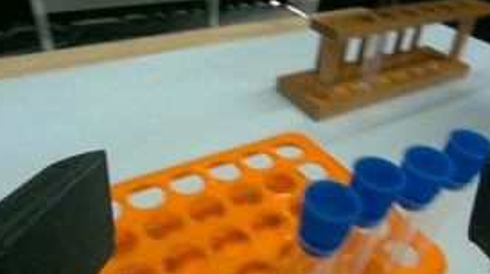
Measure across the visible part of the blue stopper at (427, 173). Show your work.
Real size ≈ 2.1 cm
Opposite edges: (422, 208), (432, 148)
Apparent size = √((432 − 422)² + (208 − 148)²) = 61 px
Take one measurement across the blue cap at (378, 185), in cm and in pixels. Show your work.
Real size ≈ 2.0 cm
Opposite edges: (378, 158), (378, 222)
Apparent size = 222 − 158 = 64 px
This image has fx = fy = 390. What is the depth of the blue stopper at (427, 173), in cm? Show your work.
Depth = focal length × real size / apparent size = 390 × 2.1 / 61 = 13.4 cm
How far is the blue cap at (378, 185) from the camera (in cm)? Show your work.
Depth = focal length × real size / apparent size = 390 × 2.0 / 64 = 12.2 cm
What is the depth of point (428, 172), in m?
0.129
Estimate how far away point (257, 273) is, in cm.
16.9
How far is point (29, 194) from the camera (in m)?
0.069
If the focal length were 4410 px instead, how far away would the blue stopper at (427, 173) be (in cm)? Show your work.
Depth = focal length × real size / apparent size = 4410 × 2.1 / 61 = 151.8 cm
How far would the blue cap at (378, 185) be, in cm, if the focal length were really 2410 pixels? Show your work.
Depth = focal length × real size / apparent size = 2410 × 2.0 / 64 = 75.3 cm
